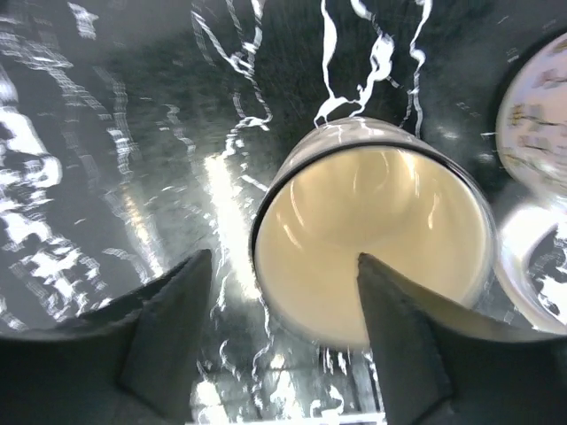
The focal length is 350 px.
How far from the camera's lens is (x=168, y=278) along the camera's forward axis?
110 mm

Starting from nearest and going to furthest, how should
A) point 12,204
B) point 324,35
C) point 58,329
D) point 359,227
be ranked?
point 58,329, point 324,35, point 359,227, point 12,204

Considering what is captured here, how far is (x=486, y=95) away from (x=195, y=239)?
0.622 ft

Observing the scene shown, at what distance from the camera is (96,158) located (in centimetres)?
21.5

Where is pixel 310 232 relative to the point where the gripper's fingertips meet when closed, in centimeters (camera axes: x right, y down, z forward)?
(1.6, -1.0, 5.8)

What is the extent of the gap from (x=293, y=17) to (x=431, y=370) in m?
0.169

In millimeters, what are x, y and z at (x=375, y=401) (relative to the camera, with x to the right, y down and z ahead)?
(70, 147, 273)

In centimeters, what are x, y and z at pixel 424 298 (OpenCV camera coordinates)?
(3.7, 2.2, 9.2)

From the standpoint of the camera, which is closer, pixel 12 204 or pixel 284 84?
pixel 284 84

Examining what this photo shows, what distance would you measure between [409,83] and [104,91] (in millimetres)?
170

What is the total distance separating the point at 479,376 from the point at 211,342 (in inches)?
9.43

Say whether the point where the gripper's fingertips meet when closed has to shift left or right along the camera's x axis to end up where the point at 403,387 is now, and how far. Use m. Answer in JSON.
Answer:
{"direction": "right", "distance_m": 0.032}

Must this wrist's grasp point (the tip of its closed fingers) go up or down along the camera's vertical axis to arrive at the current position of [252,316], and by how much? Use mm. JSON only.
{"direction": "down", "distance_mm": 53}

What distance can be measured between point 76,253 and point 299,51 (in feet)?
0.668

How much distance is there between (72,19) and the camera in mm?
185

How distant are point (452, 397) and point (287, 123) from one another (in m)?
0.159

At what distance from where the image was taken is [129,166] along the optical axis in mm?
215

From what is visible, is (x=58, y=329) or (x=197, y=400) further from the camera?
(x=197, y=400)

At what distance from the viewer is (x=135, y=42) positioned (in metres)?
0.186

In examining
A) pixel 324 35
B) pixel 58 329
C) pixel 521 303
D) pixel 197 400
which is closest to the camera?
pixel 58 329

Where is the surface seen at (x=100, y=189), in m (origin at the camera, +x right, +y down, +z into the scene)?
(-0.121, -0.017, 0.223)

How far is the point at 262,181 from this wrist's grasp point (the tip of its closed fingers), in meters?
0.074

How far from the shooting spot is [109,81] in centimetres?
19.6

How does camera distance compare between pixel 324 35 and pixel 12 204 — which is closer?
pixel 324 35

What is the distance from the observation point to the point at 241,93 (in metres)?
0.191

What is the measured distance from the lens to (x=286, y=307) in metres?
0.139

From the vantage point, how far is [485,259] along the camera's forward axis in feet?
0.401
